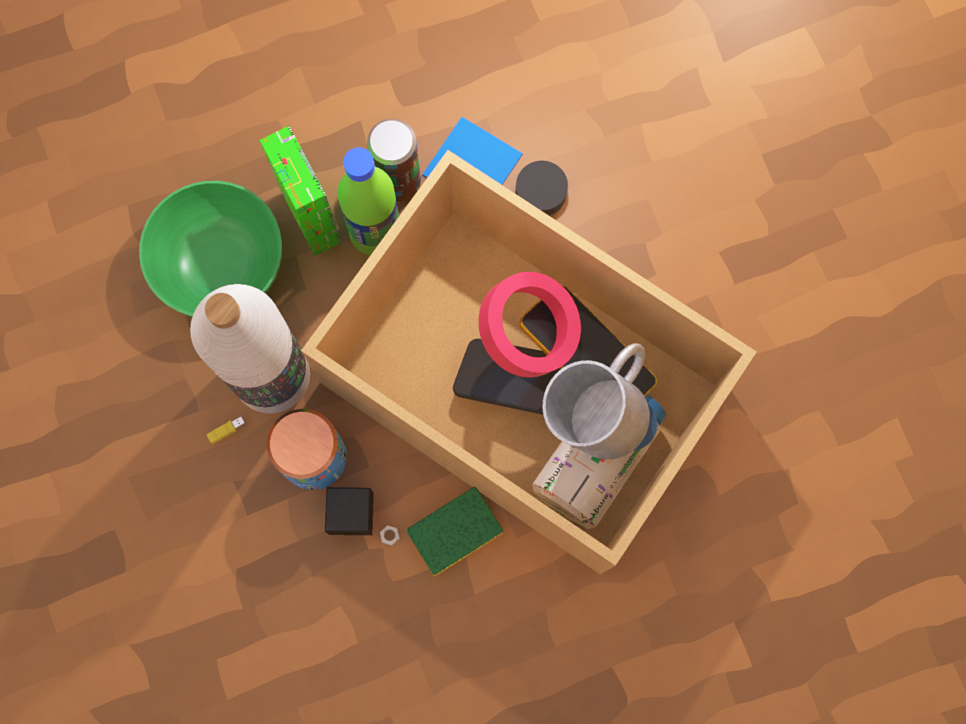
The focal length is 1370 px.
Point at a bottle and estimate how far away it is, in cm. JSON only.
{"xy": [366, 200], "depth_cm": 141.7}
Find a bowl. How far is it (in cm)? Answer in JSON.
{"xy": [208, 244], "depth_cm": 157.6}
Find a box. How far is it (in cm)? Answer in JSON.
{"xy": [301, 190], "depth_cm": 141.4}
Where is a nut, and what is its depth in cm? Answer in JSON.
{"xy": [386, 529], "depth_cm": 150.4}
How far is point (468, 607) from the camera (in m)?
1.50
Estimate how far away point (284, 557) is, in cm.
150.7
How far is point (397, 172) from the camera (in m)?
1.49
